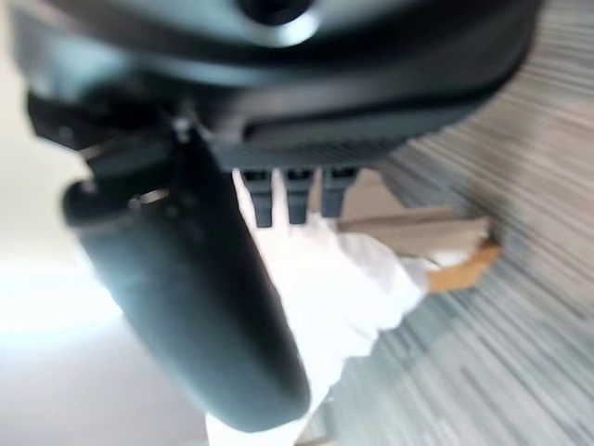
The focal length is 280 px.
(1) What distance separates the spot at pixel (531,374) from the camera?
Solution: Roughly 69.0 cm from the viewpoint.
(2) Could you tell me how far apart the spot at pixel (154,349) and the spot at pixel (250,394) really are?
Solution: Looks like 3.6 cm.
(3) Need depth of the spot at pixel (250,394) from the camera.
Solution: Roughly 9.5 cm.
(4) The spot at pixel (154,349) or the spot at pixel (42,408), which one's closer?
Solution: The nearer one is the spot at pixel (154,349).
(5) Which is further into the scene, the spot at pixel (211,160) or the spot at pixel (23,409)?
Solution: I think the spot at pixel (23,409).
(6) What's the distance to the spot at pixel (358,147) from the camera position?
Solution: The camera is 7.3 cm from the spot at pixel (358,147).
